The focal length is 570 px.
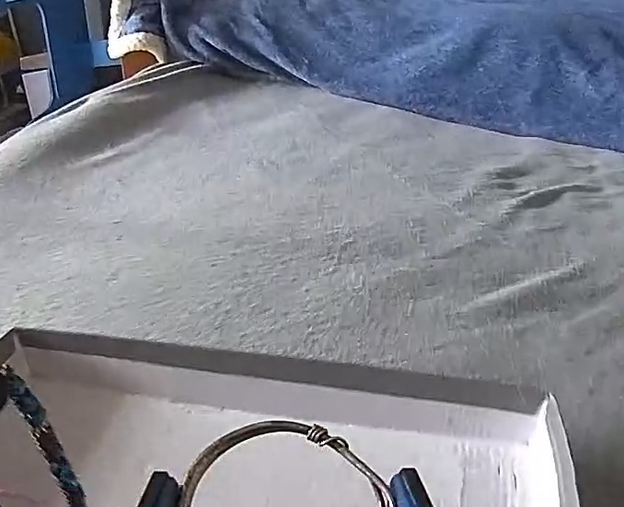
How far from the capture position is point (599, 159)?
0.670 meters

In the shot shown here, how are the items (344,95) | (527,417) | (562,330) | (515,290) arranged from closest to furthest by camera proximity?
(527,417) → (562,330) → (515,290) → (344,95)

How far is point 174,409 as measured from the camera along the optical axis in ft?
0.927

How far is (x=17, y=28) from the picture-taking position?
188.5 centimetres

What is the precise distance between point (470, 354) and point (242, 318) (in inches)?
5.75

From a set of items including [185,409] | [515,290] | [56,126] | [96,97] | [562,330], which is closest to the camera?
[185,409]

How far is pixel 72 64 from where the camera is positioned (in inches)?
69.60

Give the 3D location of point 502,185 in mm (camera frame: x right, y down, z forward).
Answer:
(190, -72, 545)

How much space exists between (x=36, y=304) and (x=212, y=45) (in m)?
0.664

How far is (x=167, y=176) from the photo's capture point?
580 mm

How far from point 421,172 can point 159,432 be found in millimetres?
398

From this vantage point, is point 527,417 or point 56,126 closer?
point 527,417

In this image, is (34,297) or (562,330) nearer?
(562,330)

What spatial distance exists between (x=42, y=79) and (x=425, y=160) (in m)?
1.668

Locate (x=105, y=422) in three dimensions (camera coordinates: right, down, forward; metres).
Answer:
(-0.109, 0.087, 0.274)

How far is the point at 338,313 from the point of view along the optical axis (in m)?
0.366

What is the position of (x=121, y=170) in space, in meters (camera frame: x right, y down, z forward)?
(-0.209, -0.097, 0.601)

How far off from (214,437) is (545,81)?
2.354 feet

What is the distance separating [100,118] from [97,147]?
7.8 centimetres

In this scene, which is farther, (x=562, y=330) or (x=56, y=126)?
(x=56, y=126)

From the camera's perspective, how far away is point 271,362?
265 millimetres

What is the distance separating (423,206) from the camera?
498 mm

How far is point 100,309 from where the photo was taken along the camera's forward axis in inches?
14.72
